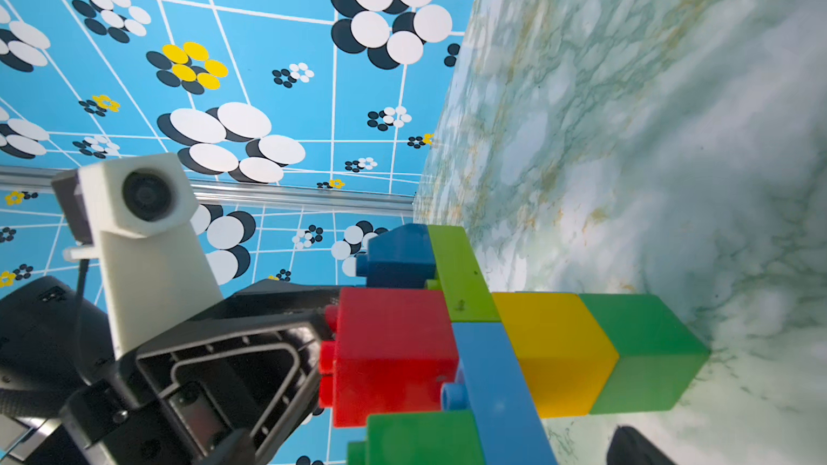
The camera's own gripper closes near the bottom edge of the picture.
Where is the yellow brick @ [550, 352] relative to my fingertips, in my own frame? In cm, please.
The move is 4.2 cm right, 0.4 cm up and 3.0 cm forward.
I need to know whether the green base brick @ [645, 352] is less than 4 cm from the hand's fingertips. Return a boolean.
false
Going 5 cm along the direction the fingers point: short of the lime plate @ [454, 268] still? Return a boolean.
true
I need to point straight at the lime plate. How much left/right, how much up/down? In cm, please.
About 1.2 cm right and 1.3 cm up.
